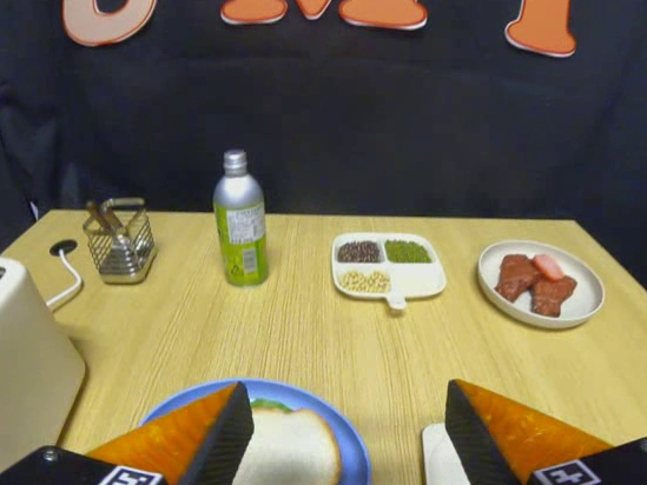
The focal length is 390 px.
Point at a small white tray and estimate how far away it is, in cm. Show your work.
Location: (418, 278)
Edges: (332, 269), (445, 273)
Apparent span = √((445 - 332)² + (273 - 269)²) = 113 px
Physical span ≈ 16.1 cm
Distance = focal length · physical span / apparent span = 390 · 16.1 / 113 = 55.6 cm
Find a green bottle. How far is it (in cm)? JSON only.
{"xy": [236, 196], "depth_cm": 43.8}
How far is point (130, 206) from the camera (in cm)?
52.7
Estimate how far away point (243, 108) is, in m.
0.68
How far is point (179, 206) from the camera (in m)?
0.81
